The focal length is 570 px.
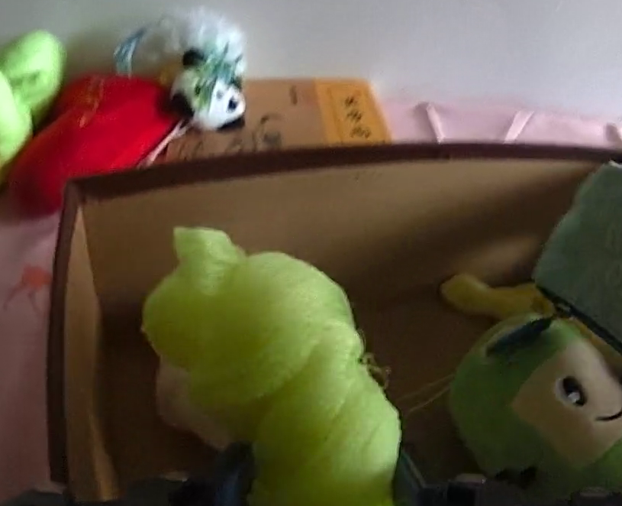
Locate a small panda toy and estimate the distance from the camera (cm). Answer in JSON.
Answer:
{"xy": [213, 102], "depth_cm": 43.8}

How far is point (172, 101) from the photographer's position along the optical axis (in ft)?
1.401

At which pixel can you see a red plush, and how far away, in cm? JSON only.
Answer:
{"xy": [91, 144], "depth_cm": 37.2}

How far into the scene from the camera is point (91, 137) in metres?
0.374

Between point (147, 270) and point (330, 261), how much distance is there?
95 mm

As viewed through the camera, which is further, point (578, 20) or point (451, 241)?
point (578, 20)

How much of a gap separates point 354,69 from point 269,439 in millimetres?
474

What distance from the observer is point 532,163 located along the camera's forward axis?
294 millimetres

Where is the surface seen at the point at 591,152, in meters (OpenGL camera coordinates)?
(0.163, 0.062, -0.302)

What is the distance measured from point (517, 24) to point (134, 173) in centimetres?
44.2

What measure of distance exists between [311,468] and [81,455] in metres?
0.085

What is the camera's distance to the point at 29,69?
40.2 centimetres

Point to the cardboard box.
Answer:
[83, 296]

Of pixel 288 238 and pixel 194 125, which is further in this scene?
pixel 194 125

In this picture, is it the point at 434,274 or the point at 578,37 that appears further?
the point at 578,37

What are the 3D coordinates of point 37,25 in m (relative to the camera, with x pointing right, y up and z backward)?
(-0.255, 0.218, -0.458)

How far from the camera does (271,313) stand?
0.125 meters

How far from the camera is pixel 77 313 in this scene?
0.205 m

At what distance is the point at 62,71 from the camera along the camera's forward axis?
469mm

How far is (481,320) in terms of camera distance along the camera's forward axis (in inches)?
13.16
